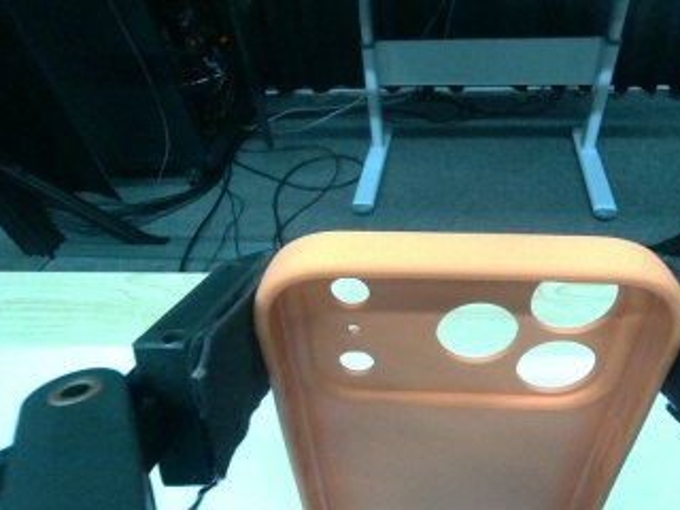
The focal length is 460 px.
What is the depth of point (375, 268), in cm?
7.3
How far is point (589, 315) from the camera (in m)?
0.370
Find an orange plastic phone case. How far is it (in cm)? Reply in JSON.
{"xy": [464, 398], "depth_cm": 9.4}
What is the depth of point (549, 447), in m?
0.099
